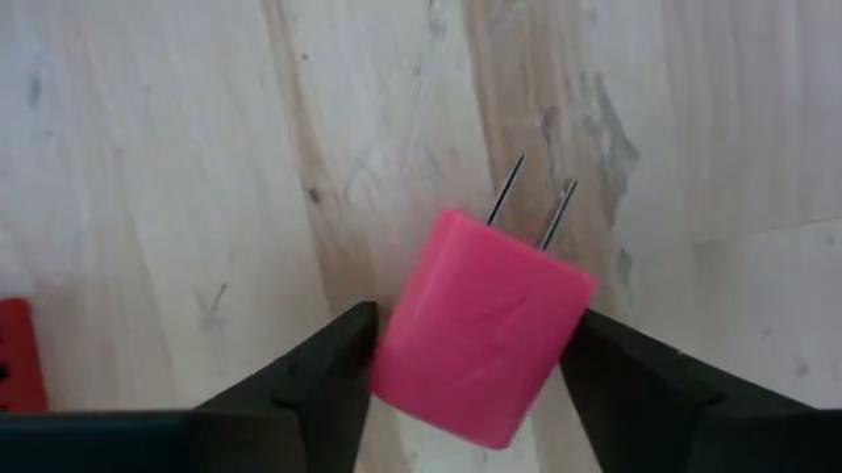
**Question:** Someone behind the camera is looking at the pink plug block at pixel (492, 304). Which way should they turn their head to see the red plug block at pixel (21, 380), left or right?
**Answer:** left

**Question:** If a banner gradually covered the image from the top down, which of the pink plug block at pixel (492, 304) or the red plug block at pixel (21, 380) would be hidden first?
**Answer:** the pink plug block

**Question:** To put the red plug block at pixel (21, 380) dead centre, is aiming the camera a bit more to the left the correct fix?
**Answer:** yes

